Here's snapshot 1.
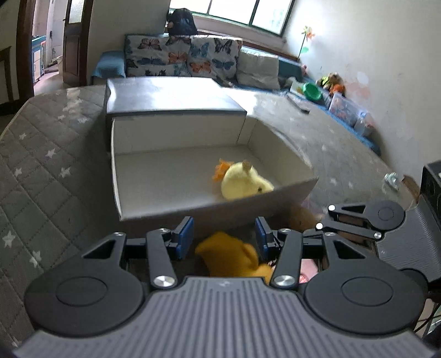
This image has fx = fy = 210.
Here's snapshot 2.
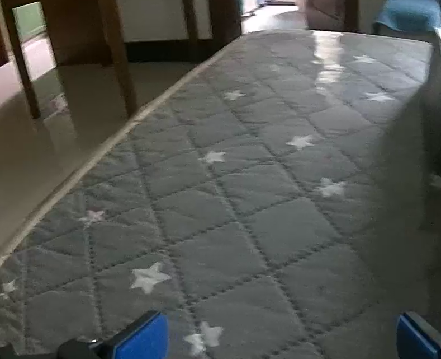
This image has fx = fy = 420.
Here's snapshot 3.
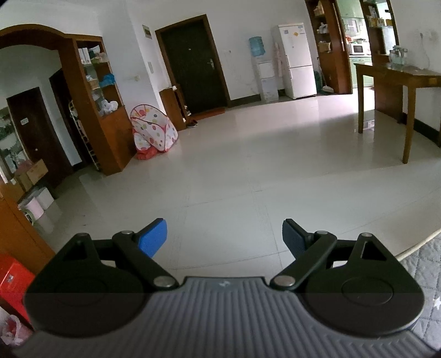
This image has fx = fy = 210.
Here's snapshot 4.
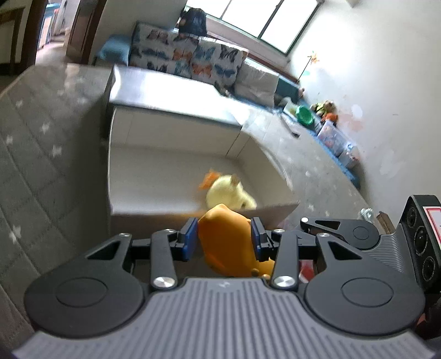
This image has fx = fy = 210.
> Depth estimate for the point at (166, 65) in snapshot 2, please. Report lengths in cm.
About 260.6 cm from the camera.
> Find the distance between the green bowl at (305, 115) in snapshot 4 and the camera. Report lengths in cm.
The camera is 243.7 cm from the green bowl at (305, 115) in snapshot 4.
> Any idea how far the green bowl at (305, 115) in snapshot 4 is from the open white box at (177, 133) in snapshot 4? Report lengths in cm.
approx 245.0 cm
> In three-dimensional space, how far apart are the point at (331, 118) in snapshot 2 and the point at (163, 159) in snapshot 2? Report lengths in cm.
About 16.3 cm apart.
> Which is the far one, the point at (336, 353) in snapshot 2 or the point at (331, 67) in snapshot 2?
The point at (331, 67) in snapshot 2 lies farther out.
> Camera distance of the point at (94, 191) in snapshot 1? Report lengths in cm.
The camera is 24.5 cm from the point at (94, 191) in snapshot 1.
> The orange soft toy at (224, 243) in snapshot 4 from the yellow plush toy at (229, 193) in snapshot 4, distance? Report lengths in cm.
Just about 13.5 cm.
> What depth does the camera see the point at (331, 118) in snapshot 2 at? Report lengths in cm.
It's 39.0 cm away.
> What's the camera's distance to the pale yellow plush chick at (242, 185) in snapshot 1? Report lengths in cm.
It's 26.9 cm away.
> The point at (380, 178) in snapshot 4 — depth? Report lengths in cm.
About 187.6 cm from the camera.
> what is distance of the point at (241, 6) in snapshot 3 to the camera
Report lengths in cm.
Roughly 298.0 cm from the viewpoint.
